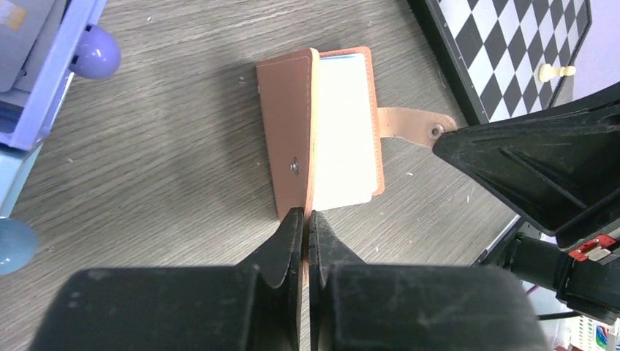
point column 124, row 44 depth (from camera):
15 cm
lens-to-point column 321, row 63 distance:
18 cm
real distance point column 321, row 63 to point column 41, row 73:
13 cm
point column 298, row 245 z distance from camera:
10 cm
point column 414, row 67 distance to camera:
28 cm
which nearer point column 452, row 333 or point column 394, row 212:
Point column 452, row 333
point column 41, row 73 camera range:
8 cm
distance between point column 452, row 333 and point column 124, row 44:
18 cm
